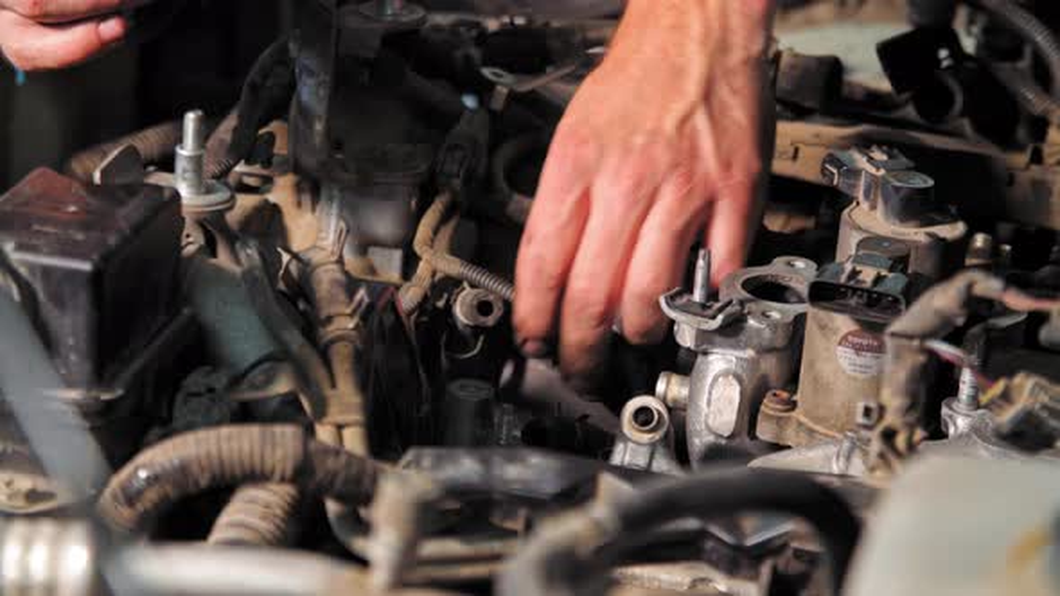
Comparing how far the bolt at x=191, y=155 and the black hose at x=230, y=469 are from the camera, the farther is the bolt.
